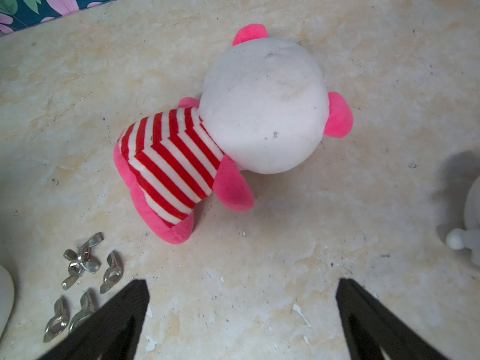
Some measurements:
Input: Under 2 inches from my fingertips to the striped plush toy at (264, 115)? Reply YES or NO.
Output: NO
